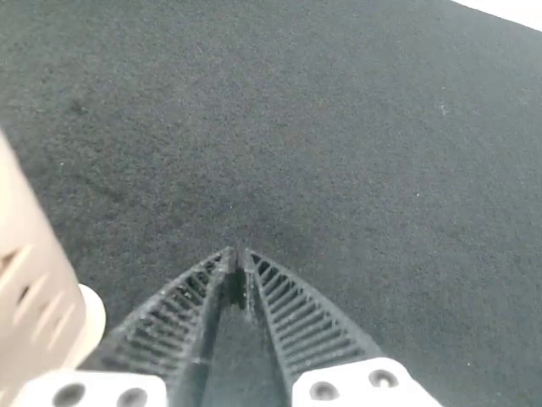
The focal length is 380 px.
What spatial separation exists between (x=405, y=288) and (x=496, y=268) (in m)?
0.06

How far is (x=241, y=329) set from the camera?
0.525 feet

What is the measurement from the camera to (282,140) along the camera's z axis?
0.21 metres

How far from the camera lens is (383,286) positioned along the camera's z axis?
0.589ft

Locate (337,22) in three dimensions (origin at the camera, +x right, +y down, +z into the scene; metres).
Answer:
(0.050, -0.124, 0.273)

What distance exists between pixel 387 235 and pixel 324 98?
92 millimetres

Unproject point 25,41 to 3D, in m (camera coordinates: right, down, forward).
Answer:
(-0.133, -0.087, 0.214)

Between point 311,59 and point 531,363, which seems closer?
point 531,363

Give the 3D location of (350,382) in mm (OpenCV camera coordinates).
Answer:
(16, 36, 75)

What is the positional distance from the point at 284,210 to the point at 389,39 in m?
0.17

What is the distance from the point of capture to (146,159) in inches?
7.50

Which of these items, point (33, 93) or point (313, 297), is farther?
point (33, 93)

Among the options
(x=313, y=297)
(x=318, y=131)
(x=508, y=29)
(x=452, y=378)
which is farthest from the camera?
(x=508, y=29)

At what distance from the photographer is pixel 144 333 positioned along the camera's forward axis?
88 mm

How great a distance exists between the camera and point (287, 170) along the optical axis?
0.20m

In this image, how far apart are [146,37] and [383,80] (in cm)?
15.0

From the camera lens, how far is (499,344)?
17.7 centimetres

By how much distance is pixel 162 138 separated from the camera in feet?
0.65

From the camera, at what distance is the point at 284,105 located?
8.84 inches

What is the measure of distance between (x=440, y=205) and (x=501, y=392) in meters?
0.09

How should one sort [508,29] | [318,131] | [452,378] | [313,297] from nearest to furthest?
[313,297] → [452,378] → [318,131] → [508,29]

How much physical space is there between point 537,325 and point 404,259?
71 mm

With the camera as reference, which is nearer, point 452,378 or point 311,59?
point 452,378
